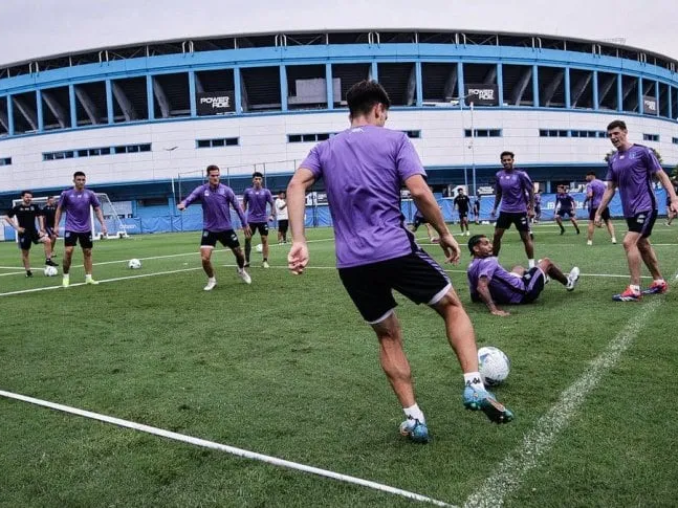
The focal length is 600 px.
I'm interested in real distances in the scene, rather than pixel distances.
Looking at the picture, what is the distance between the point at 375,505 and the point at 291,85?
5451cm

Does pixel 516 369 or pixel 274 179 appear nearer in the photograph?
pixel 516 369

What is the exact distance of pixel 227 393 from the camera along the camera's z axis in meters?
4.64

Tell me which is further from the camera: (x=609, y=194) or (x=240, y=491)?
(x=609, y=194)

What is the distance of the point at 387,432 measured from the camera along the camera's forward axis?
373 cm

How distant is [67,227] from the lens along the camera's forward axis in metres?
12.4

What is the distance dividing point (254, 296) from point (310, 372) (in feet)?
15.8

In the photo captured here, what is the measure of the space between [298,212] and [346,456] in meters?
1.45

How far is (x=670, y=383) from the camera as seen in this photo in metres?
4.44

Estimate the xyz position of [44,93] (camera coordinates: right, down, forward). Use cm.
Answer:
(-2782, -1514, 5580)

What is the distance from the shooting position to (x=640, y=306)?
7.57 meters

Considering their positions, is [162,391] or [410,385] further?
[162,391]

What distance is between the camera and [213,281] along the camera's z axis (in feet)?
36.2

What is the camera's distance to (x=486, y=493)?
113 inches

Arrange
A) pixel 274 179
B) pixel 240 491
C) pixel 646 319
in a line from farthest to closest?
pixel 274 179 > pixel 646 319 > pixel 240 491

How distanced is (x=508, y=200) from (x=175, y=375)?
312 inches

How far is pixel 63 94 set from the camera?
187 feet

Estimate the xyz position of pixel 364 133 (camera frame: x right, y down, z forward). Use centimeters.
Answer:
(15, -73, 361)

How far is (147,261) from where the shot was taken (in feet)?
58.2

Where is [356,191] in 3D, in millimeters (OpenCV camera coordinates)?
(104, -372, 3538)

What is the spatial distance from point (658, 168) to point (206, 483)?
300 inches

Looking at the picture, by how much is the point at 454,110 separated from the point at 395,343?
53.1 meters

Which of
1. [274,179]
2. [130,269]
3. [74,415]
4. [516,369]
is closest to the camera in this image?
[74,415]
